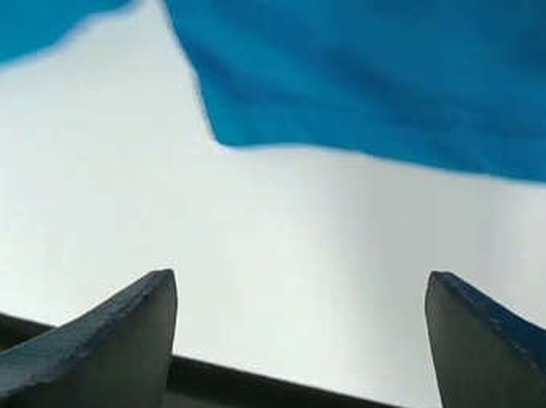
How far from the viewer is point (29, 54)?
0.293 metres

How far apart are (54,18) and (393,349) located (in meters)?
0.221

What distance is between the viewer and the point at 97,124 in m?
0.304

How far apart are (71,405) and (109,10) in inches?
8.11

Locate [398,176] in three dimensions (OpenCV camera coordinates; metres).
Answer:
(0.050, -0.011, 0.248)

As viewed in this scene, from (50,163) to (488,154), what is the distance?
22.8cm

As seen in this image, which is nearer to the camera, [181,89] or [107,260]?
[181,89]

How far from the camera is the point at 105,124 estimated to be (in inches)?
11.87

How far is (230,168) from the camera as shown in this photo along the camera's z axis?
28.4 centimetres

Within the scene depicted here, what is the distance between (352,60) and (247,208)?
9.9 centimetres

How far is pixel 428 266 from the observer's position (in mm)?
270

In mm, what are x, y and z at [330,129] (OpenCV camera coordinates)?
(22, -29, 245)

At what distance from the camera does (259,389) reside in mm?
388

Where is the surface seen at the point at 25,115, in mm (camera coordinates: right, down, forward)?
(-125, -45, 323)

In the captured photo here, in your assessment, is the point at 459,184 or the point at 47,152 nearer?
the point at 459,184

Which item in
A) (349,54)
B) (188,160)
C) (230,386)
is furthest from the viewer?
(230,386)

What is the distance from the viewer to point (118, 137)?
11.95 inches

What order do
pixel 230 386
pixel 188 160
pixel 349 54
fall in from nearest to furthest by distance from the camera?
pixel 349 54, pixel 188 160, pixel 230 386

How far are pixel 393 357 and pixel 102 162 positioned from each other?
0.177 meters

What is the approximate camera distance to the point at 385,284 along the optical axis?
0.290 metres

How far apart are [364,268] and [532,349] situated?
202 mm

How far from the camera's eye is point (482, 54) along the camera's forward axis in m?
0.202
